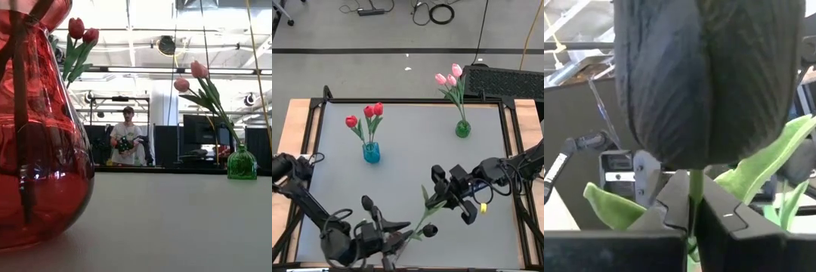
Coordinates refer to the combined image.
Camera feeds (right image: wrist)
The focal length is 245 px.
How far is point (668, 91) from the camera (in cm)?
6.4
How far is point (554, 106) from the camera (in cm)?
206.2
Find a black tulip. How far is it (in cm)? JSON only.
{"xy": [707, 79], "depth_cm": 6.1}
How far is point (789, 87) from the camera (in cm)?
6.9
